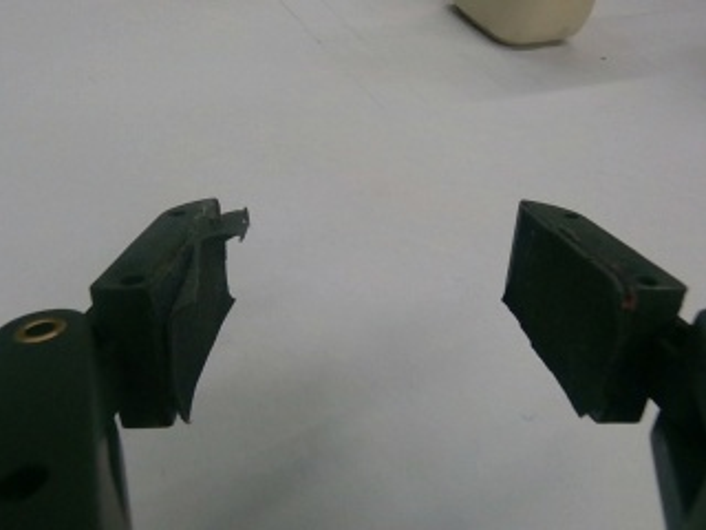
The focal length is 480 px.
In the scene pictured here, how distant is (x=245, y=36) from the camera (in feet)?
0.89

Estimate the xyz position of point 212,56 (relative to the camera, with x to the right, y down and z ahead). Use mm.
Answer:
(-74, -111, 252)

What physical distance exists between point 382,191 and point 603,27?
11.95 inches

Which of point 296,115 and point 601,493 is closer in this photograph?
point 601,493

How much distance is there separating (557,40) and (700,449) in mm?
354

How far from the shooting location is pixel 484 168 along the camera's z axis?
23.1cm

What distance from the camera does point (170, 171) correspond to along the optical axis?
190 mm

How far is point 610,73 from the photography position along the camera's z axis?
1.080ft

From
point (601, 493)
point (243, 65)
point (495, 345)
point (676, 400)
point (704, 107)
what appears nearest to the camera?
point (676, 400)

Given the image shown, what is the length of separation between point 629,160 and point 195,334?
259mm

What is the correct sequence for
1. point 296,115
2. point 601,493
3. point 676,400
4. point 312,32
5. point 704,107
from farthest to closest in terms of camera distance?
point 704,107
point 312,32
point 296,115
point 601,493
point 676,400

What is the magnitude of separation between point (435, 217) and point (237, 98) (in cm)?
11.3

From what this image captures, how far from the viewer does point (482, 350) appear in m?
0.16

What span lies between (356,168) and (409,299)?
71mm

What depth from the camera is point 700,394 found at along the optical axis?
0.07 m

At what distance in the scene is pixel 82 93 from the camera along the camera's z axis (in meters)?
0.21

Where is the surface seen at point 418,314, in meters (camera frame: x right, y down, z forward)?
(0.022, 0.017, 0.167)

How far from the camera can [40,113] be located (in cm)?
19.8

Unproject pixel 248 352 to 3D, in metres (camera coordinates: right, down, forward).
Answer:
(-0.032, 0.027, 0.146)

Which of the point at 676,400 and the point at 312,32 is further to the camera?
the point at 312,32

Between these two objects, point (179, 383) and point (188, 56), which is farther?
point (188, 56)

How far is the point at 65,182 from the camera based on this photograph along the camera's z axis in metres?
0.18
